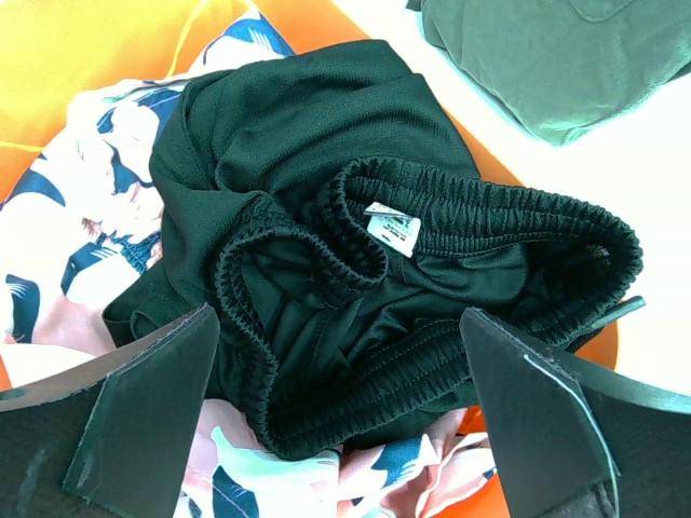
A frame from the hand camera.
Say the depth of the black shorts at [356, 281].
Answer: Approximately 7.9 inches.
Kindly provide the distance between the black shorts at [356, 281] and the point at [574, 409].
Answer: roughly 5.1 inches
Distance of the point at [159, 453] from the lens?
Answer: It's roughly 4.0 inches from the lens.
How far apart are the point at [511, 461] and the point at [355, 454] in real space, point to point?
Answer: It's about 5.0 inches.
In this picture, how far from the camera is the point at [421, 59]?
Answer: Around 18.5 inches.
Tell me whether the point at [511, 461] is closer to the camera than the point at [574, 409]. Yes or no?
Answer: No.
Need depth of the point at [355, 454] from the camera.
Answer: Around 8.6 inches.
